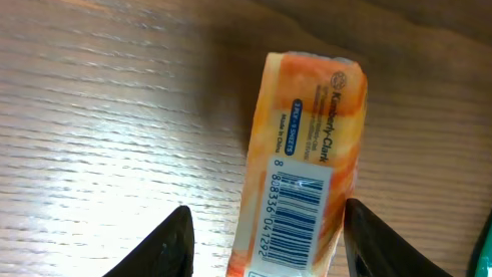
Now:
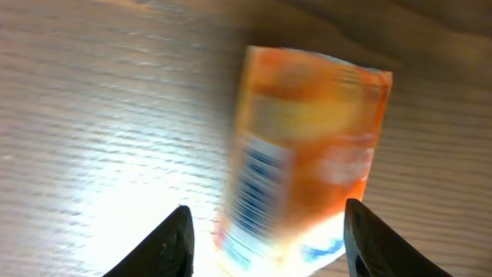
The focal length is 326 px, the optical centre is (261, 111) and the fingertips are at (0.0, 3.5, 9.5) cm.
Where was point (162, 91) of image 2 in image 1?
[114, 93]
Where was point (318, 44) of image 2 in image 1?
[278, 40]
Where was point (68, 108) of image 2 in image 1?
[8, 115]
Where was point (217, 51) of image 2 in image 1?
[173, 49]
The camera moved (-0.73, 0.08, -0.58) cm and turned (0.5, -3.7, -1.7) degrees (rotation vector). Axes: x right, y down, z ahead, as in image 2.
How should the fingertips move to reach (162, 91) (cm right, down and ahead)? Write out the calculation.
Match in image 1: (114, 93)
Lens distortion: small
Corrected for the turn = (114, 93) rotated by (-0.5, 3.7, 1.7) degrees = (139, 92)
Shift in x = 139 − 162 = -23 px
Pixels from centre = 139 − 261 = -122 px
Depth = (focal length × move right − pixels from centre × move ahead) / shift = (326 × (-0.73) − (-122) × (-0.58)) / (-23) = (-237.98 − 70.76) / (-23) = -308.74 / (-23) = 13.4 cm
Right of the camera = (x − centre x) × depth / focal length = (162 − 261) × 13.4 / 326 = -4.1 cm
Down from the camera = (y − centre y) × depth / focal length = (91 − 111) × 13.4 / 326 = -0.8 cm
From the fingertips = (right, down, depth) − fingertips = (-4.1, -0.8, 13.4) − (0.0, 3.5, 9.5) = (-4.1, -4.3, 3.9) cm
If I closed now, would that point be between the fingertips? no
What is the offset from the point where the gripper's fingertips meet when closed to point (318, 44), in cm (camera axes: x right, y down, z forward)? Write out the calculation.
Match in image 1: (278, 40)
Lens distortion: small
Corrected for the turn = (278, 40) rotated by (-0.5, 3.7, 1.7) degrees = (301, 43)
Shift in x = 301 − 318 = -17 px
Pixels from centre = 301 − 261 = 40 px
Depth = (focal length × move right − pixels from centre × move ahead) / shift = (326 × (-0.73) − 40 × (-0.58)) / (-17) = (-237.98 − (-23.2)) / (-17) = -214.78 / (-17) = 12.6 cm
Right of the camera = (x − centre x) × depth / focal length = (318 − 261) × 12.6 / 326 = 2.2 cm
Down from the camera = (y − centre y) × depth / focal length = (44 − 111) × 12.6 / 326 = -2.6 cm
From the fingertips = (right, down, depth) − fingertips = (2.2, -2.6, 12.6) − (0.0, 3.5, 9.5) = (2.2, -6.1, 3.1) cm
If I closed now, would that point be between the fingertips? no
